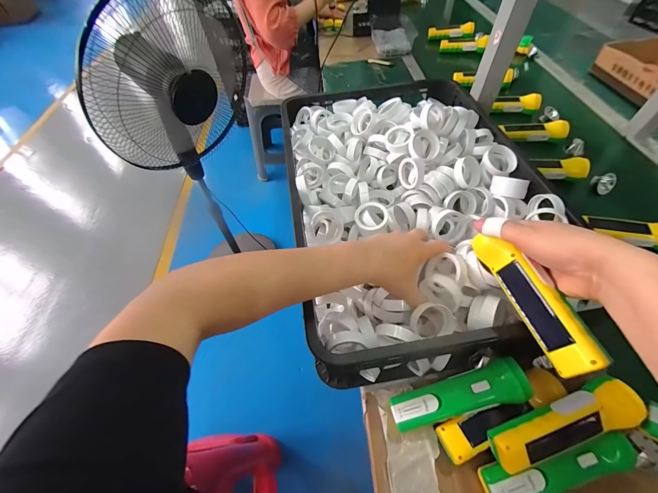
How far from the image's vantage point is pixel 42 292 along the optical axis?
1.524 meters

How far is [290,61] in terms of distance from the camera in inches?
50.95

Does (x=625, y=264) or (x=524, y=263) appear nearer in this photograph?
(x=625, y=264)

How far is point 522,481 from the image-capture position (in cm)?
31.6

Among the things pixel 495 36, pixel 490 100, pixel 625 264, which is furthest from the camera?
pixel 490 100

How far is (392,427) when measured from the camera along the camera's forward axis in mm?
376

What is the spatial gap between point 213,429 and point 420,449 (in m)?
0.977

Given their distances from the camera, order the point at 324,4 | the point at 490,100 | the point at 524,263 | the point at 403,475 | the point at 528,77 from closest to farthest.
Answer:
the point at 524,263 → the point at 403,475 → the point at 490,100 → the point at 528,77 → the point at 324,4

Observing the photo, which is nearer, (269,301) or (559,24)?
(269,301)

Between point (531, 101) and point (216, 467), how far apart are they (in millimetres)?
1180

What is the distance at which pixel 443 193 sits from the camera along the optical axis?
497 millimetres

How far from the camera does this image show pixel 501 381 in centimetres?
34.0

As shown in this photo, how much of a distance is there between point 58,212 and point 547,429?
2.657 metres

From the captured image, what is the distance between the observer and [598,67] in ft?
2.883

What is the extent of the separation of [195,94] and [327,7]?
88.3 cm

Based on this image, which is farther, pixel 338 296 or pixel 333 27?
pixel 333 27

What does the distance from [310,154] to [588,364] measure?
1.621 ft

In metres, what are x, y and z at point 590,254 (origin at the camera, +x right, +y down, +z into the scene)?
(0.225, 0.007, 0.247)

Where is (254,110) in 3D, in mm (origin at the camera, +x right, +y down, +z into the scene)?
(-388, -706, 1495)

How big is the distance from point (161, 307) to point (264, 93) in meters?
1.529

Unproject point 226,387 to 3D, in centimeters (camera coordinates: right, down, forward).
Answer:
(-39.0, 53.6, 108.9)

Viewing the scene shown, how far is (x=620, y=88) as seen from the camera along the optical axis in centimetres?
83.5

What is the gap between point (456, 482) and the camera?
0.345m
